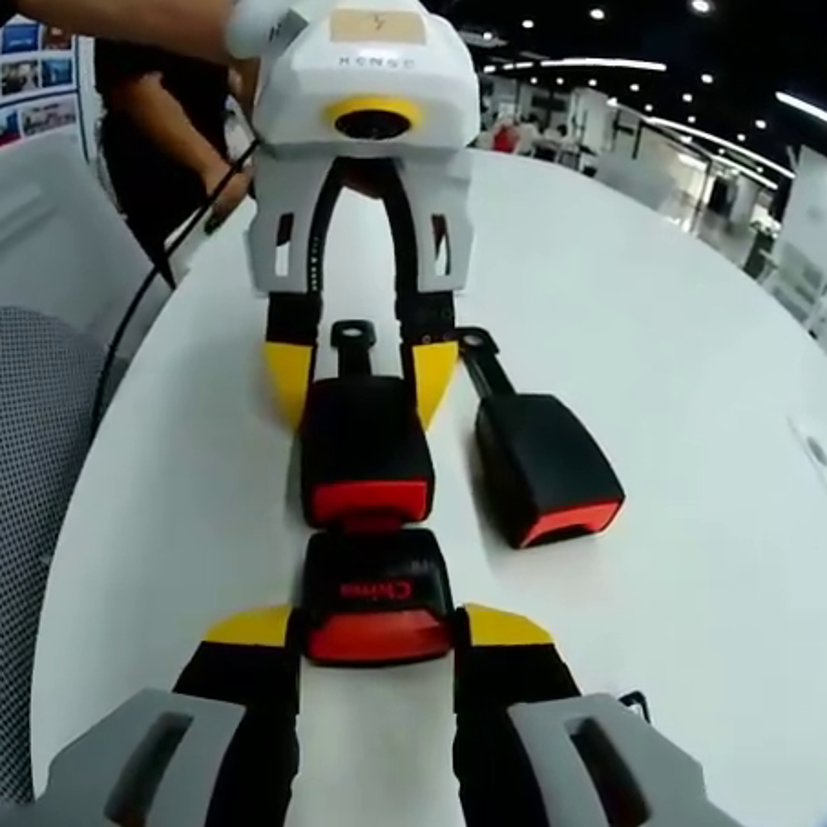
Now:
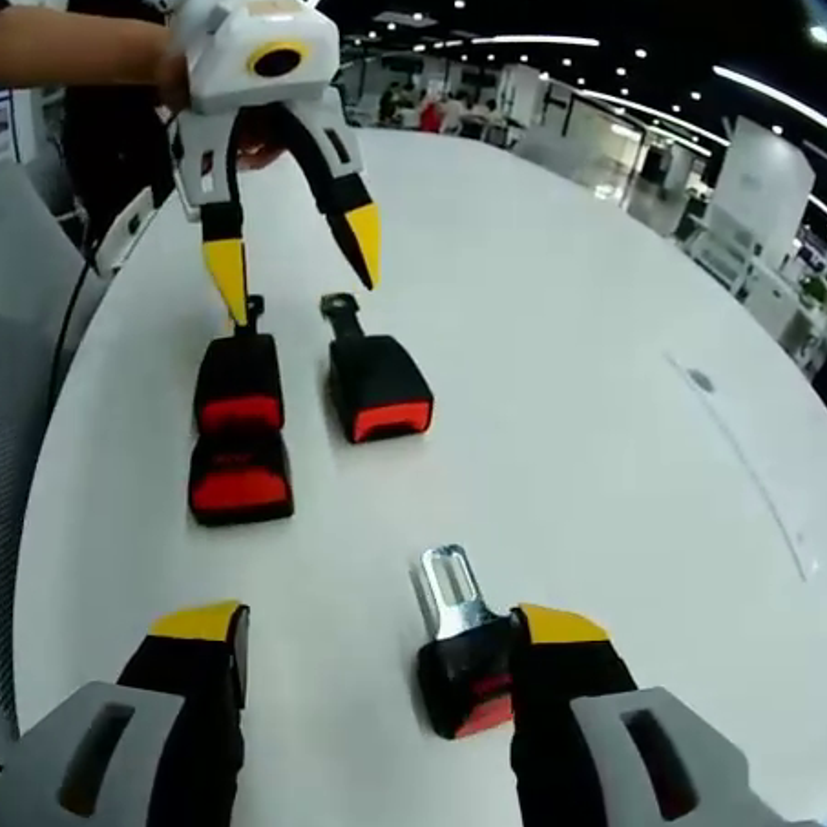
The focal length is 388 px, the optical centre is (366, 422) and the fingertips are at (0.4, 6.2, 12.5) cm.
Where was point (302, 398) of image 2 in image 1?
[442, 473]
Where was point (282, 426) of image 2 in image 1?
[427, 516]
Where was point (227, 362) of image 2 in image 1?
[347, 417]
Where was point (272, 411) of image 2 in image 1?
[418, 500]
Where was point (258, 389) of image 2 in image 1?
[399, 473]
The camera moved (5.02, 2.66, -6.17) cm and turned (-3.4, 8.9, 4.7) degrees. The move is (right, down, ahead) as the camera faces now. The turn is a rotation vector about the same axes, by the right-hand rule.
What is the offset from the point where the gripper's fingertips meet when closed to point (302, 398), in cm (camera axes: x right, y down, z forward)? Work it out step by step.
Same point in image 1: (442, 473)
Lens distortion: small
Corrected for the turn = (442, 473) rotated by (3.4, -8.9, -4.7) degrees = (383, 445)
Shift in x = 383 - 302 = 81 px
Pixels from centre = 383 - 366 = 17 px
Depth = (focal length · move right - pixels from centre · move ahead) / shift = (388 · 5.02 - 17 · (-6.17)) / 81 = (1947.76 - (-104.89)) / 81 = 2052.65 / 81 = 25.3 cm
Right of the camera = (x - centre x) · depth / focal length = (302 - 366) · 25.3 / 388 = -4.2 cm
Down from the camera = (y - centre y) · depth / focal length = (398 - 422) · 25.3 / 388 = -1.6 cm
From the fingertips = (right, down, depth) - fingertips = (-4.2, -1.6, 25.3) - (0.4, 6.2, 12.5) = (-4.6, -7.8, 12.8) cm
Between the fingers? no
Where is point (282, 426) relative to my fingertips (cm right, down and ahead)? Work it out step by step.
Same point in image 1: (427, 516)
Lens distortion: small
Corrected for the turn = (427, 516) rotated by (3.4, -8.9, -4.7) degrees = (372, 488)
Shift in x = 372 - 282 = 90 px
Pixels from centre = 372 - 366 = 6 px
Depth = (focal length · move right - pixels from centre · move ahead) / shift = (388 · 5.02 - 6 · (-6.17)) / 90 = (1947.76 - (-37.02)) / 90 = 1984.78 / 90 = 22.1 cm
Right of the camera = (x - centre x) · depth / focal length = (282 - 366) · 22.1 / 388 = -4.8 cm
Down from the camera = (y - centre y) · depth / focal length = (426 - 422) · 22.1 / 388 = 0.2 cm
From the fingertips = (right, down, depth) - fingertips = (-4.8, 0.2, 22.1) - (0.4, 6.2, 12.5) = (-5.2, -6.0, 9.6) cm
Between the fingers? no
